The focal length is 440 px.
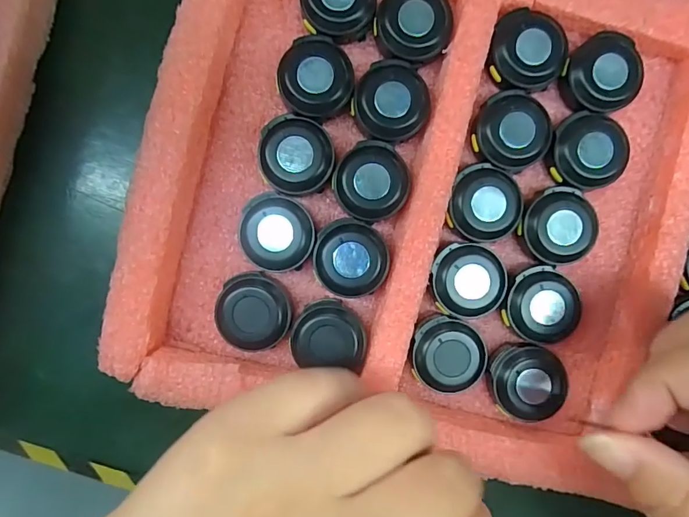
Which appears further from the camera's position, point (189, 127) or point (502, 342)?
point (502, 342)

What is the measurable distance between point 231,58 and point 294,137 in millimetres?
44

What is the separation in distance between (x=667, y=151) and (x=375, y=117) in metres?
0.119

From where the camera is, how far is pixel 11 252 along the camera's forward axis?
0.190 m

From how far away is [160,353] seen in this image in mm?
172

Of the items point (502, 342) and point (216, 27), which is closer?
point (216, 27)

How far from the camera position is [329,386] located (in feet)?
0.432

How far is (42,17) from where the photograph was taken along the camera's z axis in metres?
0.177

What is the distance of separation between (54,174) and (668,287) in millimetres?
262

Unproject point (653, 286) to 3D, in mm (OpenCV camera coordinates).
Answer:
(122, 11, 175)

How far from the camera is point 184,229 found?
0.176 m

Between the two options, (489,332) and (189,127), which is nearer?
(189,127)

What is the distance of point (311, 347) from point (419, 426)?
62mm

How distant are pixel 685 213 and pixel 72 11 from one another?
0.265m

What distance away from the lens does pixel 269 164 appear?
0.170 meters

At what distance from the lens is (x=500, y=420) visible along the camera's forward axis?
0.184 m

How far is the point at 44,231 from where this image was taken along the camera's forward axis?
7.78 inches

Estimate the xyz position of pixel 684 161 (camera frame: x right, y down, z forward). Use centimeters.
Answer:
(13.3, -3.8, 17.4)

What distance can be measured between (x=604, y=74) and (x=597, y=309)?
9.4 centimetres

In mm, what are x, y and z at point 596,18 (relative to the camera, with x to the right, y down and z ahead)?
(98, -93, 172)

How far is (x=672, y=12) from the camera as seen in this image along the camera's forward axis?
0.564 feet
